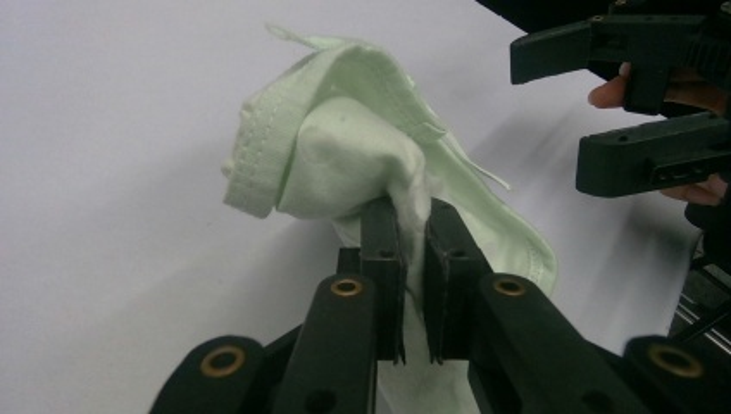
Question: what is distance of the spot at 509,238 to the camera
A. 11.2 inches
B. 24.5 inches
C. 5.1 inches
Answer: C

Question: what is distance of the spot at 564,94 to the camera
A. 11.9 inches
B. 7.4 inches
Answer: A

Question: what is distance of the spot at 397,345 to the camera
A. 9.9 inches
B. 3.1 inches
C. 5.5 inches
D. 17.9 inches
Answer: B

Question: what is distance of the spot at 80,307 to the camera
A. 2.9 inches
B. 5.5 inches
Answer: B

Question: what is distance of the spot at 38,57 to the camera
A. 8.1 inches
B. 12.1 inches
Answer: A

